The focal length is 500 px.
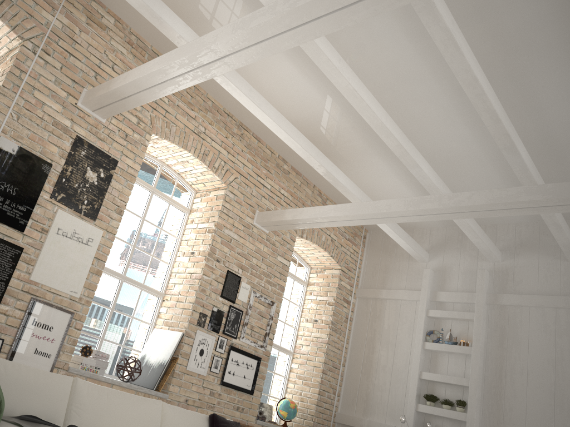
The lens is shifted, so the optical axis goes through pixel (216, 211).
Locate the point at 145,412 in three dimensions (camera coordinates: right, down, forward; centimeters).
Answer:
(-60, 171, 421)

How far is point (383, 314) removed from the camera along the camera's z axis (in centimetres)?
883

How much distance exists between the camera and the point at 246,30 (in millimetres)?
3764

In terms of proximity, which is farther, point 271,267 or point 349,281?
point 349,281

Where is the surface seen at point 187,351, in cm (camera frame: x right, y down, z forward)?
(-37, 178, 631)

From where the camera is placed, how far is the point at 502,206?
16.8 feet

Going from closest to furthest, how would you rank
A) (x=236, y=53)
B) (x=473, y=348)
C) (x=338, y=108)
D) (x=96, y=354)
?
(x=236, y=53) < (x=96, y=354) < (x=338, y=108) < (x=473, y=348)

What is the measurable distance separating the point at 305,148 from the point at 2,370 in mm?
4334

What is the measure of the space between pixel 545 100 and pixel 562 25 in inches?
43.6

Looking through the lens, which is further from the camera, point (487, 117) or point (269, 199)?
point (269, 199)

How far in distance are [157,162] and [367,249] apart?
480 centimetres

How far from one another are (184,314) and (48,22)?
3833 mm

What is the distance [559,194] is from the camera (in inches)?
186

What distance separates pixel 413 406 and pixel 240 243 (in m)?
3.75

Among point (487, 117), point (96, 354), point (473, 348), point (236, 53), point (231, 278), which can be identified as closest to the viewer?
point (236, 53)

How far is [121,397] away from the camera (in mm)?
4099

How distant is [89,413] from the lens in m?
3.80

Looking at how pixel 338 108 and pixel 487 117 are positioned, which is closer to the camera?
pixel 487 117

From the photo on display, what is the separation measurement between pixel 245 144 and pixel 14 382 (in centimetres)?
487

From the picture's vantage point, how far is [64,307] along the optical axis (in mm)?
5199

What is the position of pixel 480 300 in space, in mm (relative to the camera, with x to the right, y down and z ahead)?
(4085, 1390, 7693)

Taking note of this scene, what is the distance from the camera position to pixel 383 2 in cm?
320

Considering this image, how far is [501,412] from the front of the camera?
23.0ft
